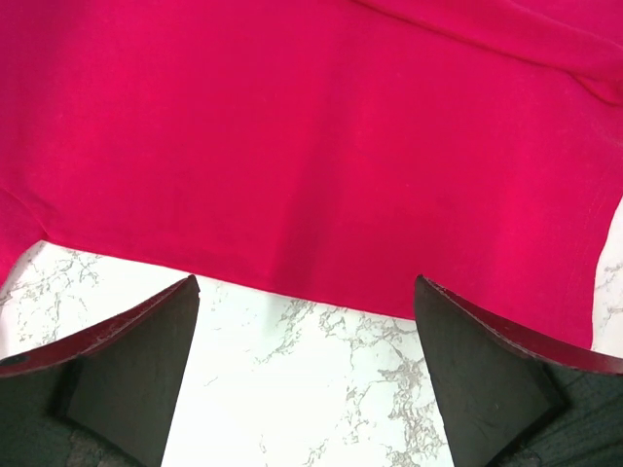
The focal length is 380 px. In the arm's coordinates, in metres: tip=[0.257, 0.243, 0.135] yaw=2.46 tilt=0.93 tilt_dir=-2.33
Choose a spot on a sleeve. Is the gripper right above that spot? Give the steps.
Sleeve: at (20, 229)
Going straight down, the gripper lands at: (287, 274)
Gap right in the image ≈ -0.173 m
Gap up in the image ≈ 0.031 m
Image right, in the arm's axes = (cos(yaw), sin(yaw)) = (cos(2.46), sin(2.46)) = (-0.777, 0.630)
Image up, in the arm's axes = (-sin(yaw), cos(yaw)) = (-0.630, -0.777)
Move = gap right · image right + gap up · image up = -0.173 · (-0.777, 0.630) + 0.031 · (-0.630, -0.777) = (0.115, -0.133) m
Goal = tip + move = (0.257, 0.243) + (0.115, -0.133) = (0.372, 0.110) m
Length of the move = √(0.115² + (-0.133)²) = 0.176 m
Lined up (within 0.02 m)? 0.176 ≥ 0.02, so no
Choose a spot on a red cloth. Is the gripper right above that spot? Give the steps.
Red cloth: at (329, 151)
Going straight down, the gripper lands at: (287, 274)
Gap right in the image ≈ 0.030 m
Gap up in the image ≈ 0.089 m
Image right, in the arm's axes = (cos(yaw), sin(yaw)) = (cos(2.46), sin(2.46)) = (-0.777, 0.630)
Image up, in the arm's axes = (-sin(yaw), cos(yaw)) = (-0.630, -0.777)
Move = gap right · image right + gap up · image up = 0.030 · (-0.777, 0.630) + 0.089 · (-0.630, -0.777) = (-0.079, -0.050) m
Goal = tip + move = (0.257, 0.243) + (-0.079, -0.050) = (0.178, 0.193) m
Length of the move = √((-0.079)² + (-0.050)²) = 0.093 m
Lined up (within 0.02 m)? 0.093 ≥ 0.02, so no
